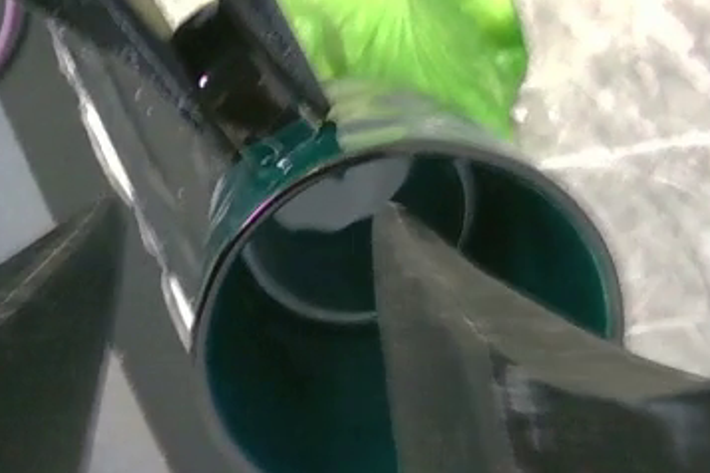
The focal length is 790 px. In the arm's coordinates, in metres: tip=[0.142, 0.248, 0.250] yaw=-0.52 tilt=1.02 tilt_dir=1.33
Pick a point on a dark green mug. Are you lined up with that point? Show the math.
Dark green mug: at (287, 344)
Where the gripper would land, going straight down: (251, 219)
Error right in the picture ~ -0.019 m, after correcting for the viewing angle (in raw pixels, the point is right of the landing spot)
Error up in the picture ~ -0.035 m
Picture right, in the arm's axes = (cos(yaw), sin(yaw)) = (cos(-0.52), sin(-0.52)) = (0.868, -0.497)
Picture up, in the arm's axes = (-sin(yaw), cos(yaw)) = (0.497, 0.868)
Move = error right * picture right + error up * picture up = -0.019 * (0.868, -0.497) + (-0.035) * (0.497, 0.868) = (-0.034, -0.021) m
Target = tip + move = (0.142, 0.248) + (-0.034, -0.021) = (0.108, 0.227) m
Length of the move = sqrt((-0.034)**2 + (-0.021)**2) = 0.040 m
Lined up (within 0.02 m)? 0.040 >= 0.02, so no
